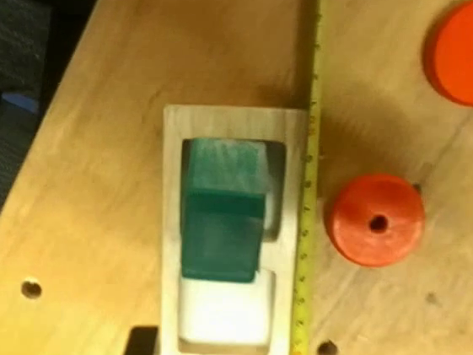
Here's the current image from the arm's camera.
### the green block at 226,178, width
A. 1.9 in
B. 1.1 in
B

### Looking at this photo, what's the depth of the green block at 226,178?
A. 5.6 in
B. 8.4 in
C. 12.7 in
B

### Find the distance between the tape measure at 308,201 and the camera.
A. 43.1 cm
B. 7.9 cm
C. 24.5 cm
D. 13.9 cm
C

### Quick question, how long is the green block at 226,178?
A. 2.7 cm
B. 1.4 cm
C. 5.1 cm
C

